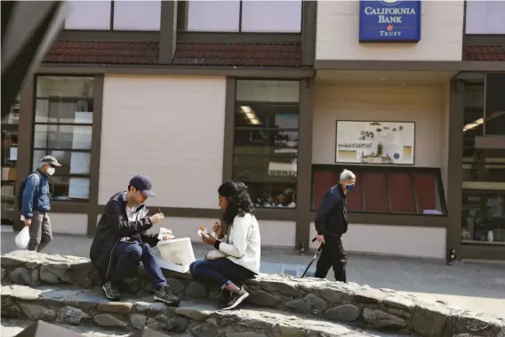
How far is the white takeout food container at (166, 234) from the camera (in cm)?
542.4
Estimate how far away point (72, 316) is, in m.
5.160
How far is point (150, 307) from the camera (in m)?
5.027
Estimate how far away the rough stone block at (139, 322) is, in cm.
502.0
